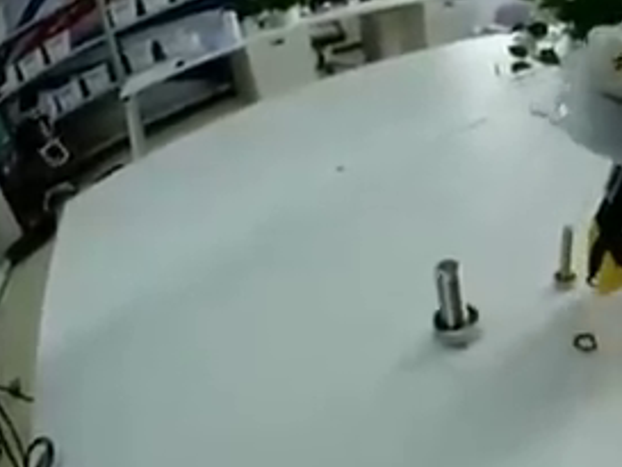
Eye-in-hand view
Determine whether point 244,83 or point 377,281 is closer to the camera.
Point 377,281
How far away does point 559,356 sit from the point where this was shot? A rough figure will do.
~1 ft
Which is nearer to us in this shot, point 269,62 or point 169,112?
Point 269,62
I need to know: is point 522,251 nearer the camera than point 322,62 is? True or false?
True
